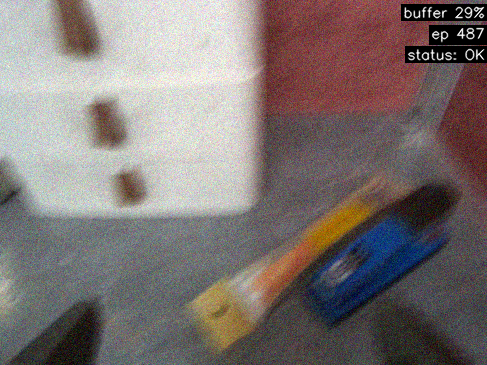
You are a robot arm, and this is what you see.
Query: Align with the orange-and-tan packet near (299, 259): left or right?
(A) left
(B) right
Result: B
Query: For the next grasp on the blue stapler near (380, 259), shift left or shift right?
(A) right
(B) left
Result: A
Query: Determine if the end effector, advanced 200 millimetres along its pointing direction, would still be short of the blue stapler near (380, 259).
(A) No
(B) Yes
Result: A
